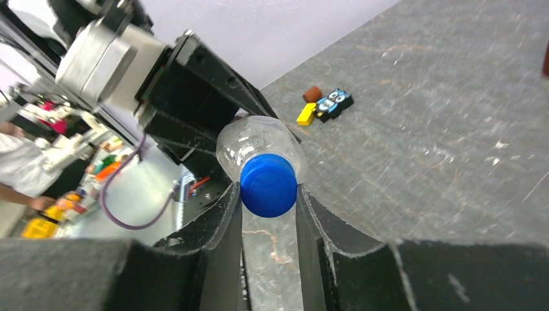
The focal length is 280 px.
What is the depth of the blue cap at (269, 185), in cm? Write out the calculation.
True span ~ 2.7 cm
Opposite edges: (241, 185), (296, 185)
Span in pixels = 296 - 241 = 55 px
Distance = focal length * true span / span in pixels = 280 * 2.7 / 55 = 13.7 cm
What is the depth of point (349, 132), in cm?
46.5
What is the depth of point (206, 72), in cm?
21.5
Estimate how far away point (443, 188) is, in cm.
32.1
